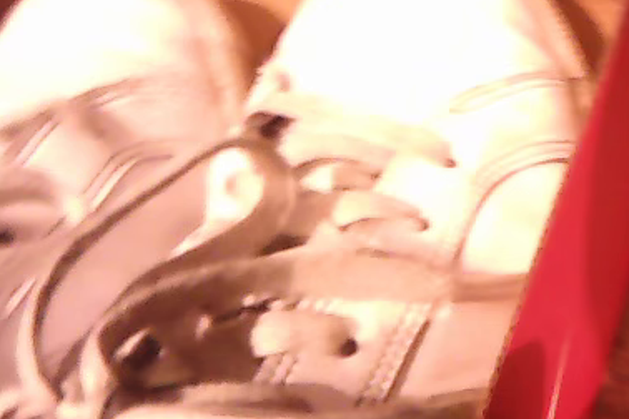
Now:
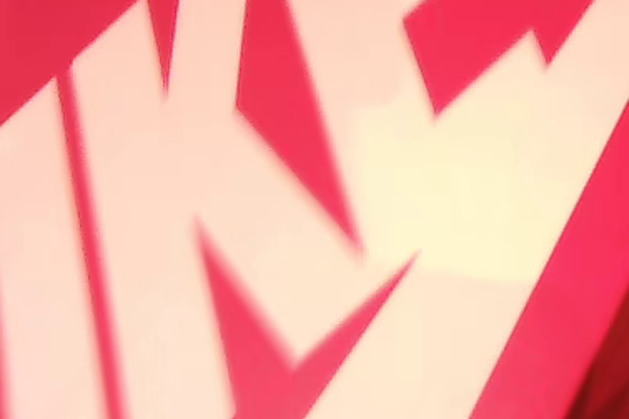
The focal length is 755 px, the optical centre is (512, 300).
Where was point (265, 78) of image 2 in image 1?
out of view
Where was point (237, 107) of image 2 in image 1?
out of view
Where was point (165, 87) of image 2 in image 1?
out of view
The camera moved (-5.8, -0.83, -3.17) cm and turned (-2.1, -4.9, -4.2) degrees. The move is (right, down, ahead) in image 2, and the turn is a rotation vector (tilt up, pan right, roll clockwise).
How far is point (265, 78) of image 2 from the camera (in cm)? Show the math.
Same point in image 1: out of view, so can't triangulate
Depth ≈ 17.8 cm
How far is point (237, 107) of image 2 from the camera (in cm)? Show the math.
Same point in image 1: out of view, so can't triangulate
Depth ≈ 17.8 cm
